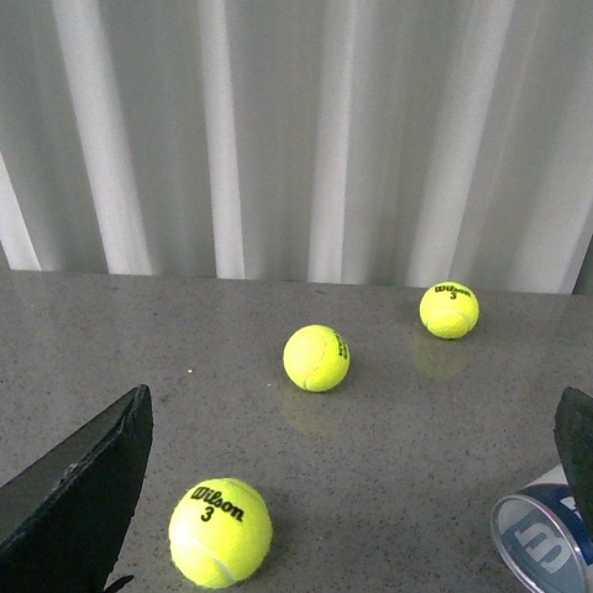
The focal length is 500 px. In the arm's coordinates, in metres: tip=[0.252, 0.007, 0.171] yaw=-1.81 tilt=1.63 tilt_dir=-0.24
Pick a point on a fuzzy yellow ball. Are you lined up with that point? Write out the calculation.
Fuzzy yellow ball: pixel (221, 524)
Going straight down, the gripper lands: below the image
Offset right in the image: about -0.055 m
Offset up in the image: about 0.132 m
Image right, in the arm's axes = (cos(yaw), sin(yaw)) = (cos(-1.81), sin(-1.81)) = (-0.237, -0.972)
Image up, in the arm's axes = (-sin(yaw), cos(yaw)) = (0.972, -0.237)
Move = offset right * image right + offset up * image up = -0.055 * (-0.237, -0.972) + 0.132 * (0.972, -0.237) = (0.141, 0.022) m
Target = tip + move = (0.252, 0.007) + (0.141, 0.022) = (0.393, 0.029) m
Length of the move = sqrt(0.141^2 + 0.022^2) = 0.143 m
Lined up (within 0.02 m)? 0.143 >= 0.02, so no
